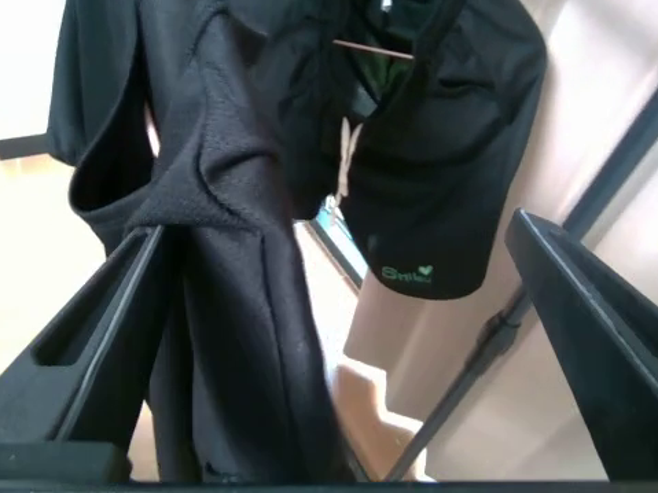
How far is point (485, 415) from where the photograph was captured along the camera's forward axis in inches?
35.05

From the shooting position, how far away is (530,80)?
538mm

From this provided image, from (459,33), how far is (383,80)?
0.109 m

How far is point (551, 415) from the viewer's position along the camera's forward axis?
0.761 meters

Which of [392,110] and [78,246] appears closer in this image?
[392,110]

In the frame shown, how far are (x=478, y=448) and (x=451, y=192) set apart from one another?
23.91 inches

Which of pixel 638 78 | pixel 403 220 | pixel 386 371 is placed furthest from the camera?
pixel 386 371

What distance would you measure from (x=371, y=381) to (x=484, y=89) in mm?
941

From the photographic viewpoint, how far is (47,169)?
5.197 feet

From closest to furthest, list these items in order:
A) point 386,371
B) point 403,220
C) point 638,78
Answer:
point 638,78
point 403,220
point 386,371

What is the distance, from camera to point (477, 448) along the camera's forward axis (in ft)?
3.126

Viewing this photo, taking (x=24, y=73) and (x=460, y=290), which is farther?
(x=24, y=73)

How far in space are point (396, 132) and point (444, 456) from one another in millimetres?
813

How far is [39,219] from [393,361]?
47.92 inches

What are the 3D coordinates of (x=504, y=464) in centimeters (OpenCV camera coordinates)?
(35.5, 44.1, 90.0)

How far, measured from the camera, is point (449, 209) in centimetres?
64.8

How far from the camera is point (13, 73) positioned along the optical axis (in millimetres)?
1421

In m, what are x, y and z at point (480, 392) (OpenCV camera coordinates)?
(0.295, 0.285, 0.873)

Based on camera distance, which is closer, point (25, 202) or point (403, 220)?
point (403, 220)

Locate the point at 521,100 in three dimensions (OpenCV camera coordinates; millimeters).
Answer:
(239, -181, 557)

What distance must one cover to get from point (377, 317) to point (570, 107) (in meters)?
0.706

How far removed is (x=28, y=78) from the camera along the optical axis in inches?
57.19

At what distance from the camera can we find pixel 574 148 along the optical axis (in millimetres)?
596
